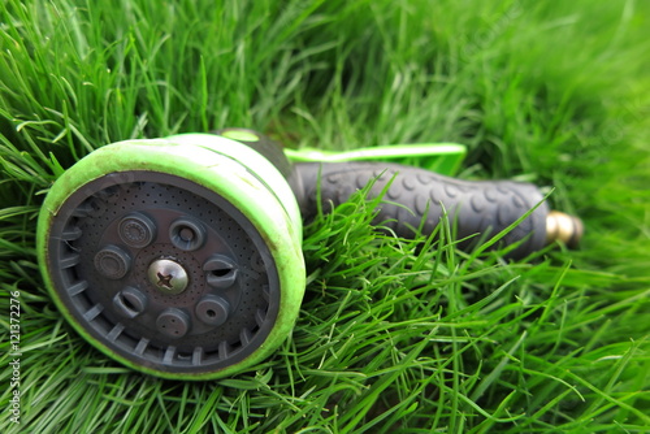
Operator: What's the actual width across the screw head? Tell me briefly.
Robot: It measures about 9 mm.
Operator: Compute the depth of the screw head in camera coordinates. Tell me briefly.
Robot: 197 mm, roughly.
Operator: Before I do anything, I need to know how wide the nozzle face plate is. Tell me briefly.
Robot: Probably around 51 mm.
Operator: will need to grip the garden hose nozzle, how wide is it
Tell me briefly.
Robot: Something like 63 mm.
